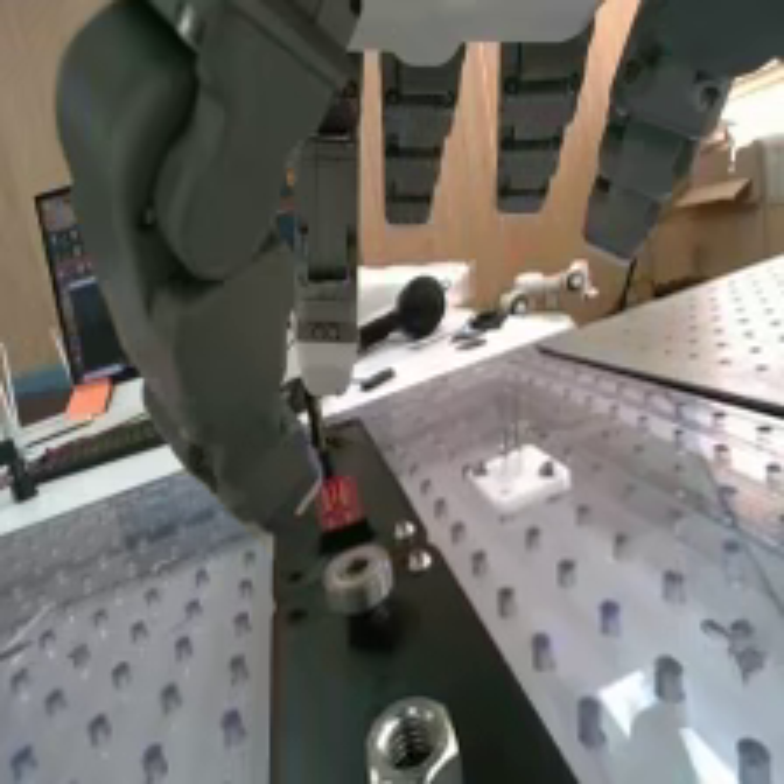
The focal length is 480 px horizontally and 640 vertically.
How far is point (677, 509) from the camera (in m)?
0.189
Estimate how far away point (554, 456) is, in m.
0.255
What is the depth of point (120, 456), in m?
0.812
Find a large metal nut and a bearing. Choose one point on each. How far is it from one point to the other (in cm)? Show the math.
Large metal nut: at (414, 743), depth ≈ 10.4 cm
Bearing: at (358, 579), depth ≈ 15.9 cm
Difference in the image plane ≈ 2.0 cm
Depth difference = 15.9 − 10.4 = 5.5 cm
Distance = √(difference in the image plane² + depth difference²) = √(2.0² + 5.5²) = 5.9 cm
